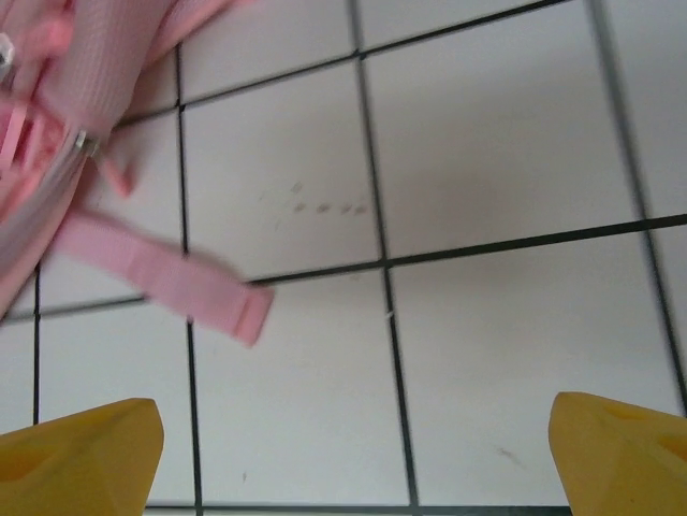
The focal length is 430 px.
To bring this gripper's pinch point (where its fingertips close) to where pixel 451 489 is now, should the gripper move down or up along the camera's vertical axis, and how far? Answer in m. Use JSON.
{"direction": "down", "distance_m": 0.054}

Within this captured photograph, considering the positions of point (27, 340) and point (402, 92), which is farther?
point (27, 340)

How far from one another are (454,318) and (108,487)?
13.1 centimetres

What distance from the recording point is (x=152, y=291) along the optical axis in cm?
21.5

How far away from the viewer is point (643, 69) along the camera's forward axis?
163 millimetres

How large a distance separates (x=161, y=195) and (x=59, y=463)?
0.581ft

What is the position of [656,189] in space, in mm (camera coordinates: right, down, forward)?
(117, -27, 157)

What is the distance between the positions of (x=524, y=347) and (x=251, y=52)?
190mm

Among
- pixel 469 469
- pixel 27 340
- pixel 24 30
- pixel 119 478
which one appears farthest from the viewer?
pixel 27 340

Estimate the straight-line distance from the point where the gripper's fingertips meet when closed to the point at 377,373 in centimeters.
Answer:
8.7

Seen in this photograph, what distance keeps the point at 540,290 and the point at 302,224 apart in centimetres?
10.5

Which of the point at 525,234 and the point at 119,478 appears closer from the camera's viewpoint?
the point at 119,478

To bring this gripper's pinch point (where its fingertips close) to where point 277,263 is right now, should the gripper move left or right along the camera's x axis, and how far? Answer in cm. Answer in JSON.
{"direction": "left", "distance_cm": 3.3}

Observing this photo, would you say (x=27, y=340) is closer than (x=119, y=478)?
No

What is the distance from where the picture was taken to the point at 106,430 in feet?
0.250

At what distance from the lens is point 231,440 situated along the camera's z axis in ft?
0.634

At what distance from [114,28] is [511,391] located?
0.218 meters

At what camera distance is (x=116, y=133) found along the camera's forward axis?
235mm

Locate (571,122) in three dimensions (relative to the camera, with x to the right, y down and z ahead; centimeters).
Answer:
(9.2, -5.6, 16.8)

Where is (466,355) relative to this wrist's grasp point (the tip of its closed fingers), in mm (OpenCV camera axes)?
(47, 3, 76)

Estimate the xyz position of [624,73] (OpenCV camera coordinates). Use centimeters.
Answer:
(11.0, -7.4, 16.5)

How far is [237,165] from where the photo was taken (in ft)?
0.690

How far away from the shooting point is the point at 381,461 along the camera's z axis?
17.3 cm

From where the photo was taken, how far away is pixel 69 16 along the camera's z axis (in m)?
0.192

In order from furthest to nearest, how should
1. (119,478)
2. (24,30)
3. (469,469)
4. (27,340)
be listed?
1. (27,340)
2. (24,30)
3. (469,469)
4. (119,478)

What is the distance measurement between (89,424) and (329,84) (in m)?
0.173

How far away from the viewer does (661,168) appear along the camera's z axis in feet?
0.516
